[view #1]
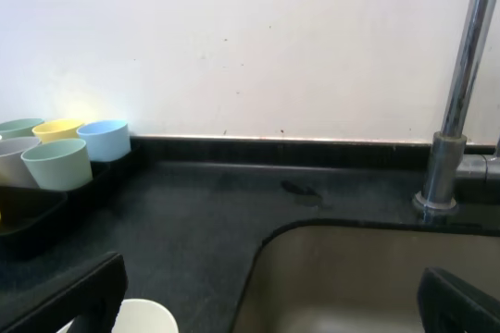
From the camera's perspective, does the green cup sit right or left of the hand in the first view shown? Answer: left
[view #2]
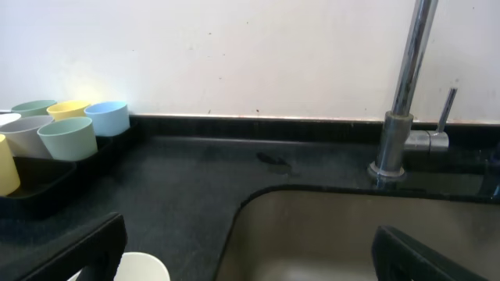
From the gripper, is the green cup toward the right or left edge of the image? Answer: left
